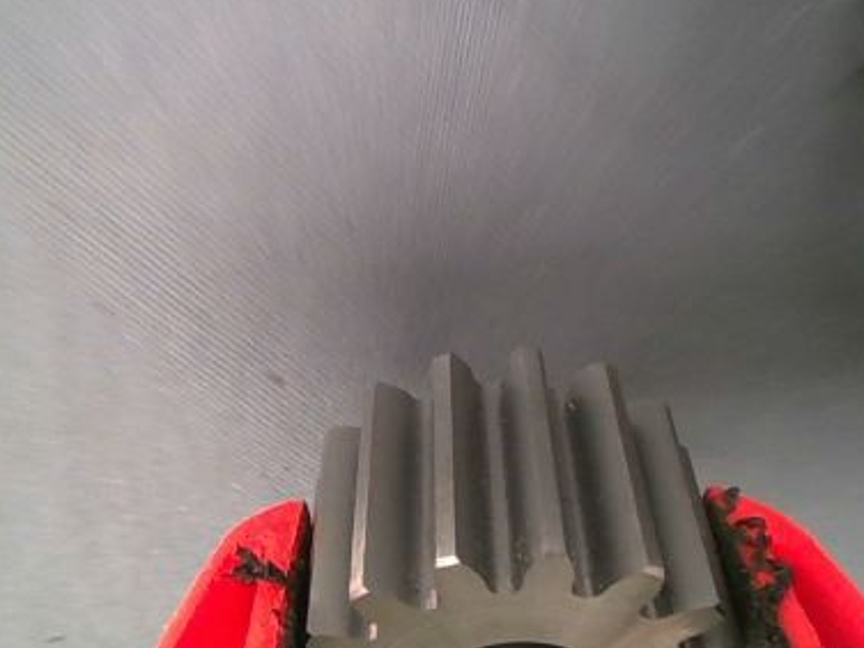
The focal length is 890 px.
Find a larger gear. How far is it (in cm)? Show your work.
Position in the image: (515, 596)
Endpoints: (313, 561), (715, 561)
Size in pixels = 715 - 313 = 402 px
Physical size ≈ 3.6 cm
Distance = focal length · physical size / size in pixels = 890 · 3.6 / 402 = 8.0 cm
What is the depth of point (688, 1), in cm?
9.7
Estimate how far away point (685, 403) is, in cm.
12.9
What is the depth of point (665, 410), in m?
0.09
